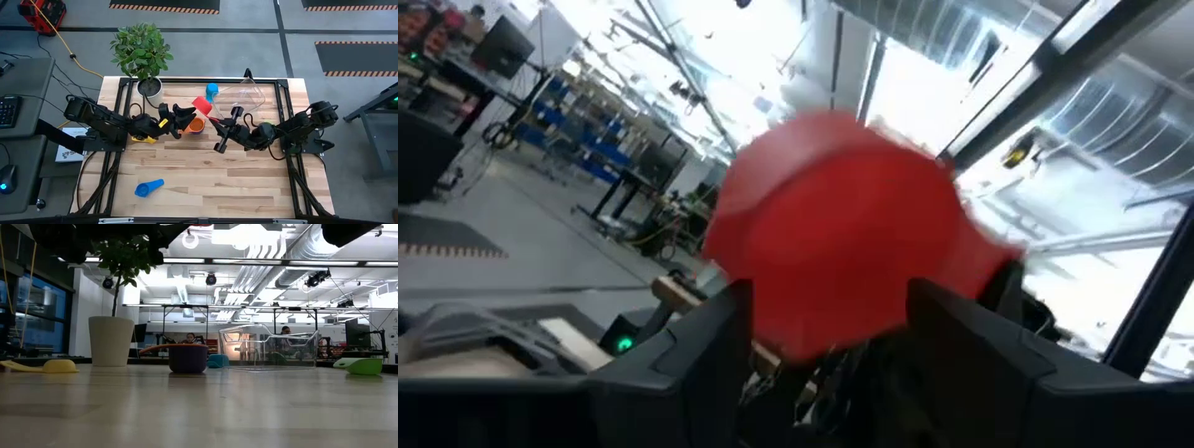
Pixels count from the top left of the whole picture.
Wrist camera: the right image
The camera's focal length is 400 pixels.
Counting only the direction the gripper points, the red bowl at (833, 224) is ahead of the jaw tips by 16 millimeters.
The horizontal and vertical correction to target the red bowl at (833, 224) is 0 millimeters to the left and 15 millimeters up.
